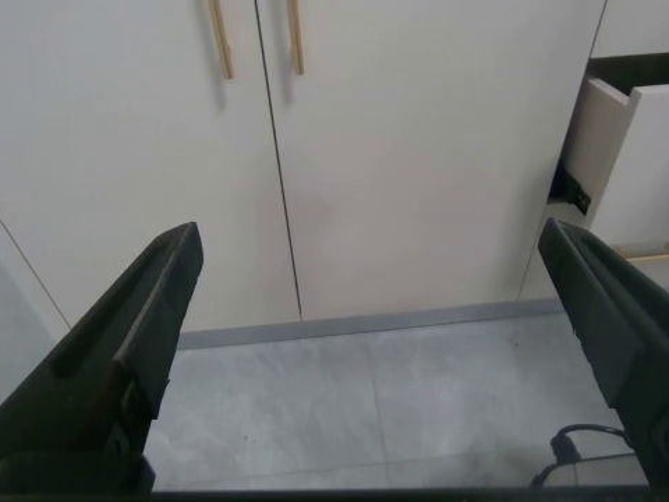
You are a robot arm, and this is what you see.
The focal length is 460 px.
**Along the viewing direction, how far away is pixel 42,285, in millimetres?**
727mm.

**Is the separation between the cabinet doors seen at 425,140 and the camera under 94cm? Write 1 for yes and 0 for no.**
1

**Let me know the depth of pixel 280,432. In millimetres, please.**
804mm.

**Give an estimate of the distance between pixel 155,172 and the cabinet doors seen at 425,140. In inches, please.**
15.0in.

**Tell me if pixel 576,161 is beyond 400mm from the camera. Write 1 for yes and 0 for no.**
1

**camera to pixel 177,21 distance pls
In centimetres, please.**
51.1cm.

